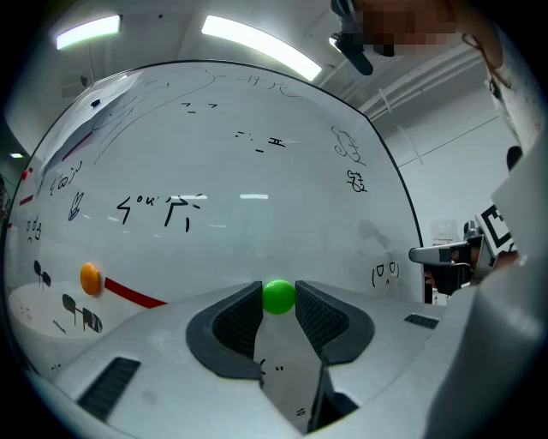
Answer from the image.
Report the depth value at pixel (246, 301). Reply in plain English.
From the viewpoint of this photo, pixel (246, 301) is 7.6 centimeters away.

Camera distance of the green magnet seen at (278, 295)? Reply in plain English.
Seen from the camera, the green magnet seen at (278, 295) lies at a depth of 10.1 centimeters.

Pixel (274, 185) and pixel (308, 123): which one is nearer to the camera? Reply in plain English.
Of pixel (274, 185) and pixel (308, 123), the lower depth value goes to pixel (274, 185).

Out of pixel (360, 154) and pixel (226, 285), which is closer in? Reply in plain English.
In this photo, of pixel (360, 154) and pixel (226, 285), the one closer to the camera is pixel (226, 285).

